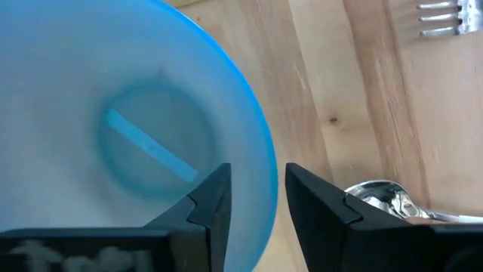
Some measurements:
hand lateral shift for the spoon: 80 mm right
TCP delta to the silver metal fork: 115 mm right, then 69 mm up, then 57 mm forward
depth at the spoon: 158 mm
